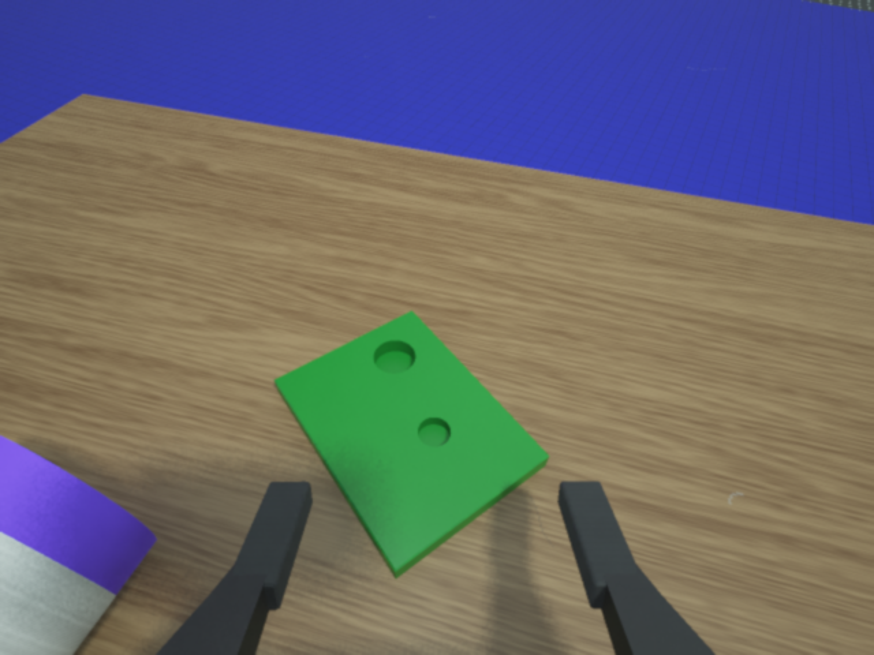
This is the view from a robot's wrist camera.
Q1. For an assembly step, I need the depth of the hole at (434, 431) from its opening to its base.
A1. Around 0.5 centimetres

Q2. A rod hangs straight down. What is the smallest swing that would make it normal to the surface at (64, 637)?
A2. Around 87°

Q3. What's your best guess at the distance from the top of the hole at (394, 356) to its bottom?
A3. Around 0.7 centimetres

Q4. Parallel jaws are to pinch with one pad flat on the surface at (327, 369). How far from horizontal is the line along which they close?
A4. Around 90°

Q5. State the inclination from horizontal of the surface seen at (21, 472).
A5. Around 30°

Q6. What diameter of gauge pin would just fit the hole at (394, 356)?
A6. Around 1.6 centimetres

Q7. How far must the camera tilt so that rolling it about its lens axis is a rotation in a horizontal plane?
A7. Around 41°

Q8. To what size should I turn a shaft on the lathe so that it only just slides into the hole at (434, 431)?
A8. Around 1.2 centimetres

